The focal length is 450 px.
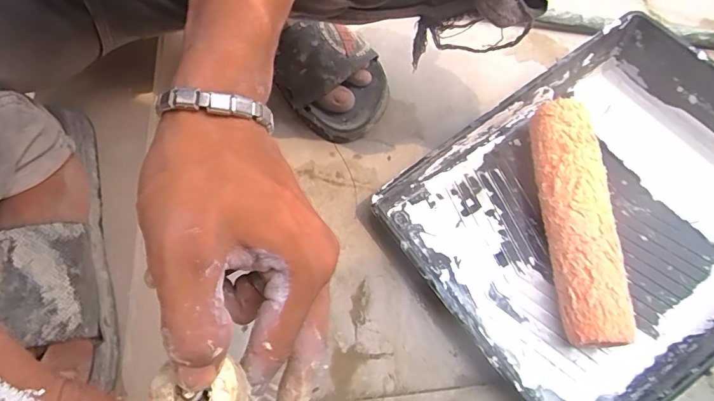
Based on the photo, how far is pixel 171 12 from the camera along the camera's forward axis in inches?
12.80

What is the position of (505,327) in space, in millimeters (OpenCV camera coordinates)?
(134, 115, 405)

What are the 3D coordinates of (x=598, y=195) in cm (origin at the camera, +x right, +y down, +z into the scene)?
(21.7, -0.5, 40.3)

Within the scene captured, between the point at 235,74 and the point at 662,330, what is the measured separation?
0.421 m

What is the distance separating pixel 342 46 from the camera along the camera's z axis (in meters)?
0.507

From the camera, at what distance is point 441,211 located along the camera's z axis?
0.454 metres

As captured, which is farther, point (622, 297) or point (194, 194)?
point (622, 297)

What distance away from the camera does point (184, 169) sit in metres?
0.171

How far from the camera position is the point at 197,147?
0.584 ft

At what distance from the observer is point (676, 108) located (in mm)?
502

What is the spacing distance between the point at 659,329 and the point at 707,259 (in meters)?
0.089

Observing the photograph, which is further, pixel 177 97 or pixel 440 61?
pixel 440 61

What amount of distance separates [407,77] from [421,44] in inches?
7.71

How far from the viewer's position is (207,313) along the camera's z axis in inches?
6.25

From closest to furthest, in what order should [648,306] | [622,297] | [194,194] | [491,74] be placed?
[194,194] → [622,297] → [648,306] → [491,74]

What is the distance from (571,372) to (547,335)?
0.035m

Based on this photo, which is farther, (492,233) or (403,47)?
(403,47)

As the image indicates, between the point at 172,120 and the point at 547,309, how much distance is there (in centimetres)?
36.1

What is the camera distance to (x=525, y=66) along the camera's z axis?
0.552 meters

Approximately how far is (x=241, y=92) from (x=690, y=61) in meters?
0.487

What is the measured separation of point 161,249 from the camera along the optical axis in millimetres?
156

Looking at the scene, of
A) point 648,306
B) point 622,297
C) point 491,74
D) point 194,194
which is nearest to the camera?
point 194,194

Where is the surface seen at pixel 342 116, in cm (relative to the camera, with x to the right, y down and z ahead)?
(-1.6, -9.6, 51.0)
